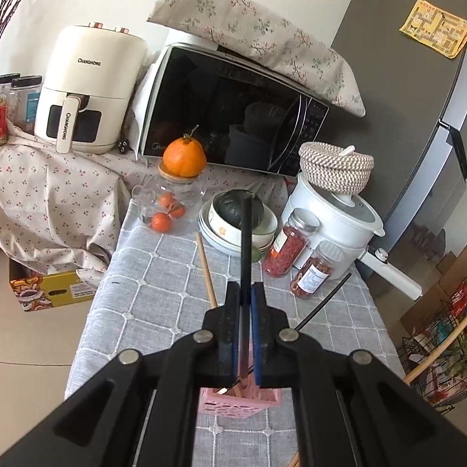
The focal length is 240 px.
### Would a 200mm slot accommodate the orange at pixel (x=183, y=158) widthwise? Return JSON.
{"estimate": true}

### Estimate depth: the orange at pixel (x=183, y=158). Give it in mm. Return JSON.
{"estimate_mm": 393}

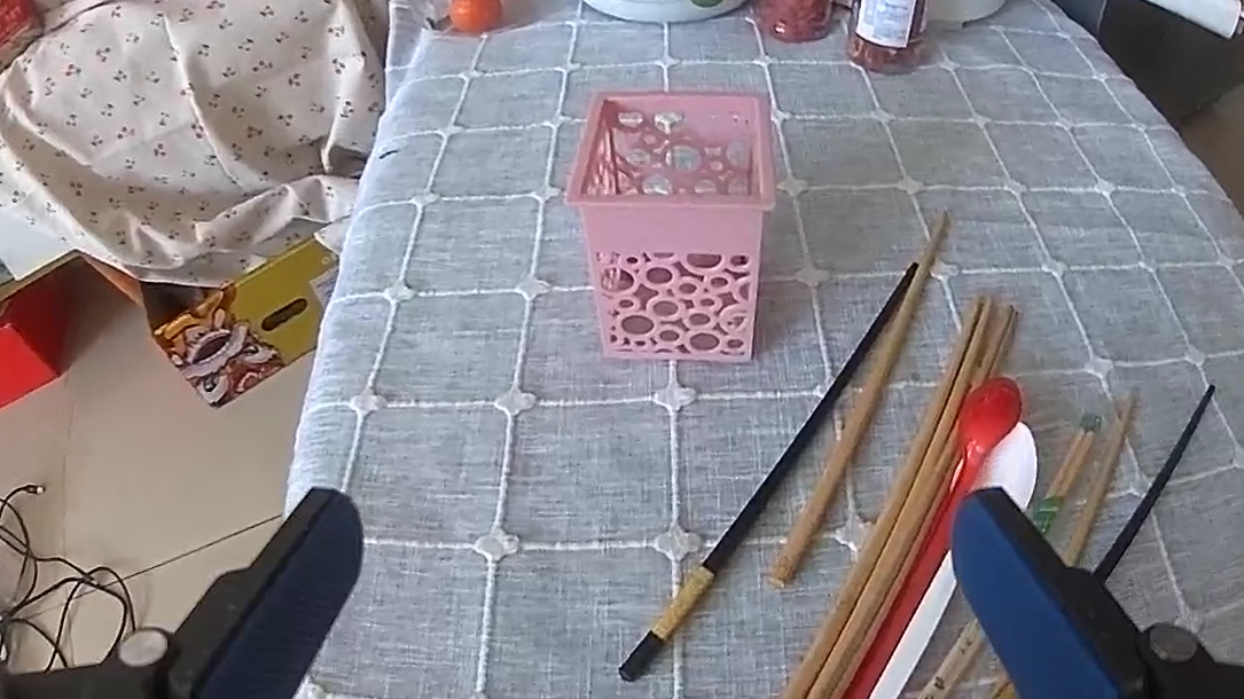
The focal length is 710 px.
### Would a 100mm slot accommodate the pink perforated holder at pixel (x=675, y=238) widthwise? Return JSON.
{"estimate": true}

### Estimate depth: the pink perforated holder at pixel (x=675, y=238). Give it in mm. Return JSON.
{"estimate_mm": 266}

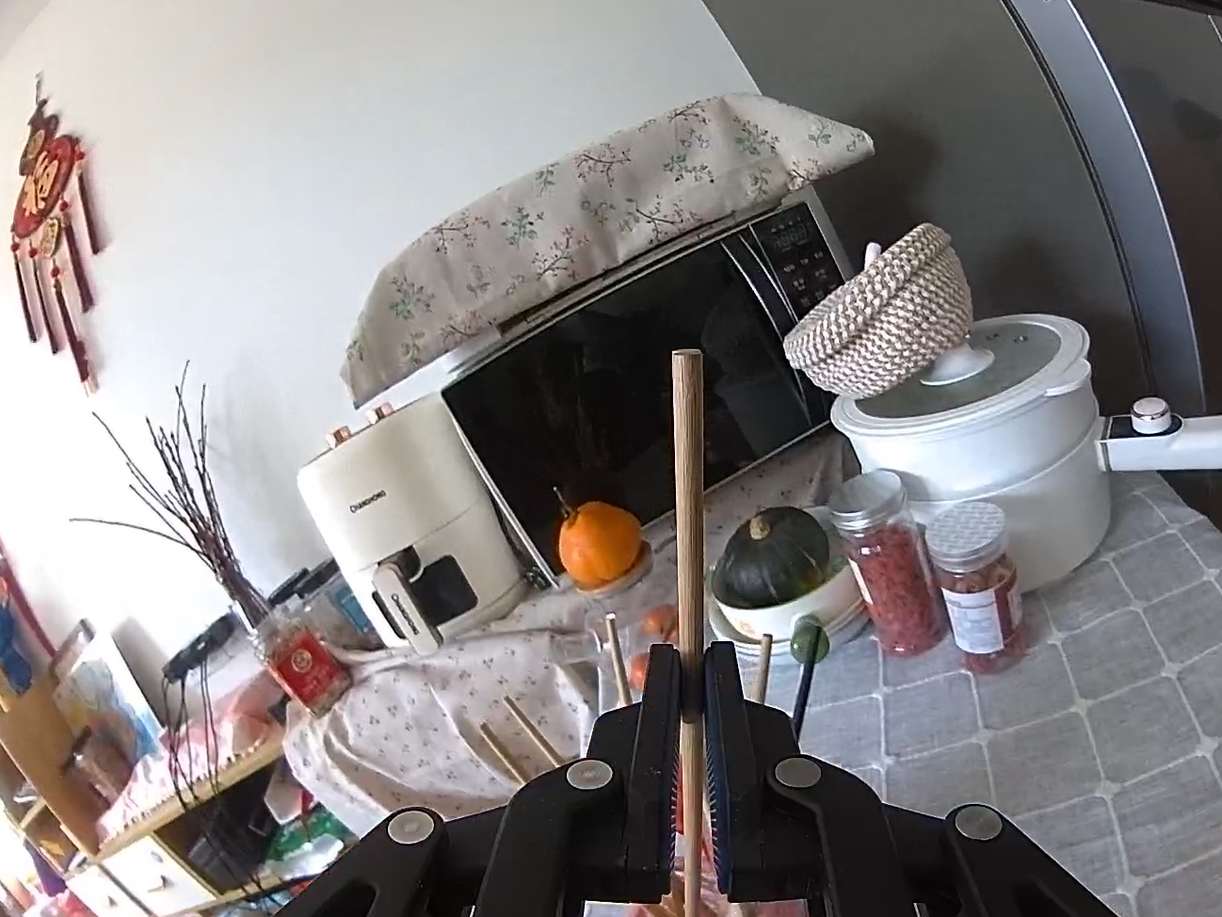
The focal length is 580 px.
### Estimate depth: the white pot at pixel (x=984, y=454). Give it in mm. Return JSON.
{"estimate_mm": 363}

